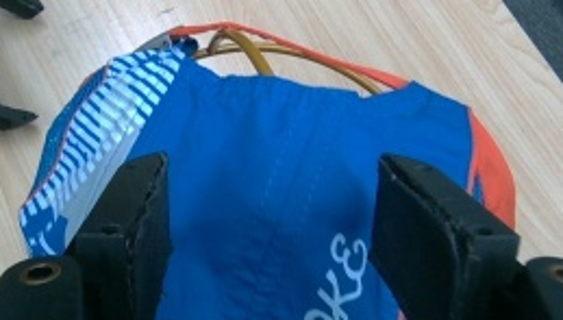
[request] What's the camera depth reading for the point at <468, 210>? Measure in cm.
[reply] Close to 7.9 centimeters.
[request] Quick check: how far is the point at <214, 164> from the point at <59, 66>? Measure in cm.
[reply] Roughly 30.6 centimeters.
[request] Which object has the greater depth, the point at <479, 227> or the point at <214, 164>?
[reply] The point at <214, 164> is the more distant one.
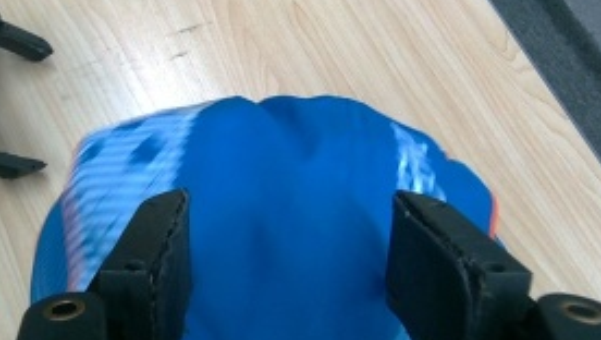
[request] What's the camera depth reading for the point at <129, 18>? Measure in cm.
[reply] Close to 39.7 centimeters.
[request] Quick check: how far is the point at <129, 18> from the point at <358, 94>? Measure in cm.
[reply] Roughly 20.8 centimeters.
[request] Which object has the greater depth, the point at <27, 75> or the point at <120, 334>?
[reply] The point at <27, 75> is the more distant one.
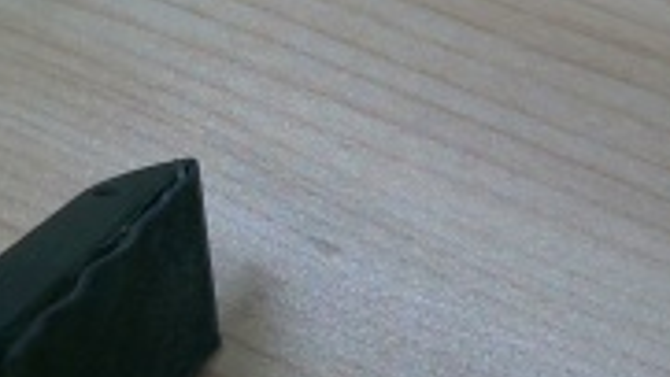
[request] What's the camera depth reading for the point at <645, 168>? Measure in cm.
[reply] Close to 10.6 centimeters.
[request] Quick check: how far is the point at <497, 327> from the point at <560, 120>? Measure in cm.
[reply] Roughly 3.1 centimeters.
